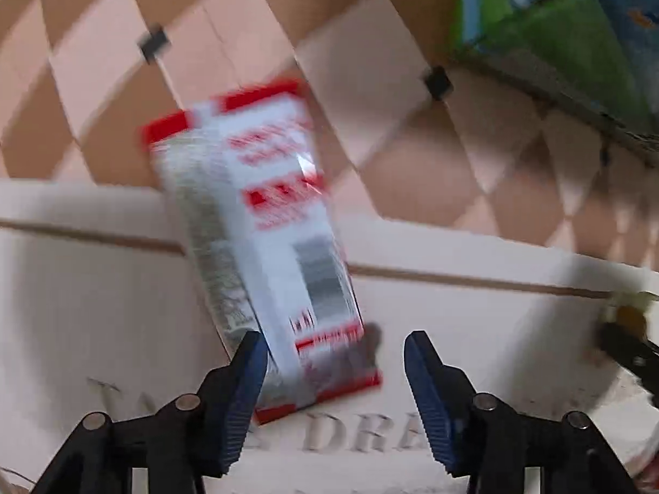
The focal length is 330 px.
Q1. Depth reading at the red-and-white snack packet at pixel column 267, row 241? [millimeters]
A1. 104 mm

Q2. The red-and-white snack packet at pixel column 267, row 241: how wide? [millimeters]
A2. 47 mm

